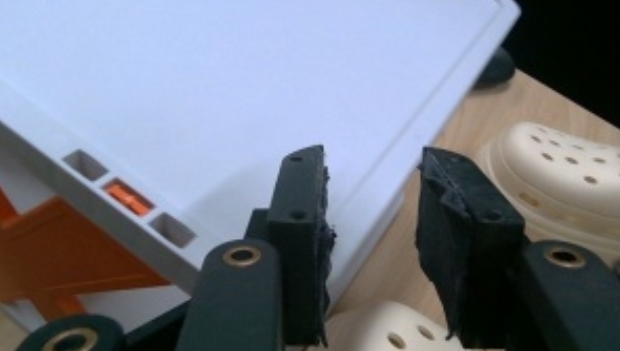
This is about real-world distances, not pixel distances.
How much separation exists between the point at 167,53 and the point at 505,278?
11.7 cm

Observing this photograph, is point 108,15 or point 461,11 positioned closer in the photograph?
point 108,15

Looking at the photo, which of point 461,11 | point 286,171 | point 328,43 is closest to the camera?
point 286,171

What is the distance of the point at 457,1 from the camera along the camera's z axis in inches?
9.07

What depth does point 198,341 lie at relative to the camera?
5.4 centimetres

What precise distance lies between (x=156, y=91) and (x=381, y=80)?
0.255ft

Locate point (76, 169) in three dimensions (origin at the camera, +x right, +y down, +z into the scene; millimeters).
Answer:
(-55, -1, 108)

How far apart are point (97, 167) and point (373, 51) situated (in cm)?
11.1

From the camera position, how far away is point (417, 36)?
19.3 centimetres

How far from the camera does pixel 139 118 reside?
0.122 meters

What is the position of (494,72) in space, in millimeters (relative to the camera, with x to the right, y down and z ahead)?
(213, -118, 515)

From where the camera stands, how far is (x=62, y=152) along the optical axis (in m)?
0.105

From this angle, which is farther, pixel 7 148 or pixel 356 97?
pixel 356 97

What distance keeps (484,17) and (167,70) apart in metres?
0.164

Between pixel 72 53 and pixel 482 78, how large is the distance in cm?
46.4

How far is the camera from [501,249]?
74 mm

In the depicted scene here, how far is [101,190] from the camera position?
0.337 feet

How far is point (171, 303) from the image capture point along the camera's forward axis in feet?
0.839

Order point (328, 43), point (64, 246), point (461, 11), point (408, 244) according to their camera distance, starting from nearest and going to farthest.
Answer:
point (64, 246) → point (328, 43) → point (461, 11) → point (408, 244)

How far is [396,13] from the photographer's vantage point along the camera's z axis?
0.202 meters

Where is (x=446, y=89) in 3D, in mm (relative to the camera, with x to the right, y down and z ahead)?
(52, -33, 171)

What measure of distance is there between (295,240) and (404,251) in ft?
0.892

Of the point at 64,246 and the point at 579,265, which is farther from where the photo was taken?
the point at 64,246
